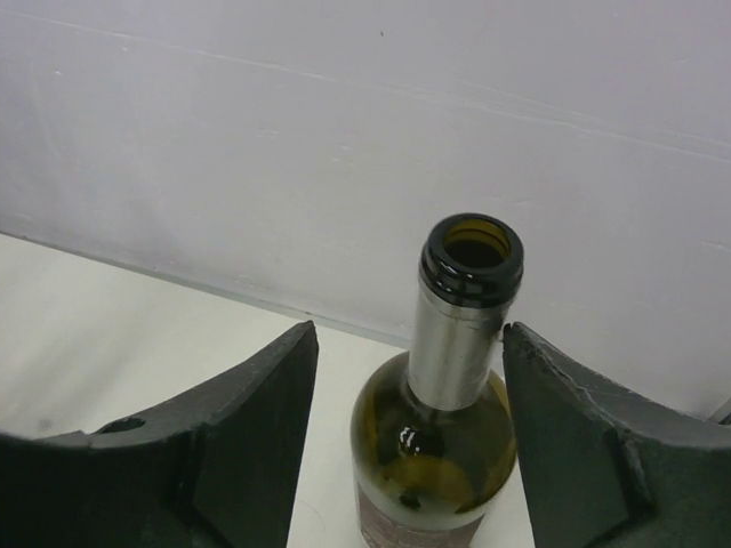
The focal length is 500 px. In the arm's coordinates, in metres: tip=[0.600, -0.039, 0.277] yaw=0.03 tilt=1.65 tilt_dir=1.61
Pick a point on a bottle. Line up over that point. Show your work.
Bottle: pixel (432, 434)
Spot straight below the gripper: (409, 331)
Gap right in the picture ≈ 0.014 m
Gap up in the picture ≈ -0.006 m
Picture right, in the arm's axes = (cos(yaw), sin(yaw)) = (cos(0.03), sin(0.03)) = (1.000, 0.030)
Picture up, in the arm's axes = (-sin(yaw), cos(yaw)) = (-0.030, 1.000)
Move = gap right × picture right + gap up × picture up = 0.014 × (1.000, 0.030) + (-0.006) × (-0.030, 1.000) = (0.014, -0.006) m
New position = tip + move = (0.600, -0.039) + (0.014, -0.006) = (0.614, -0.045) m
Length of the move = √(0.014² + (-0.006)²) = 0.015 m
Already lined up (within 0.02 m)? 0.015 < 0.02, so yes
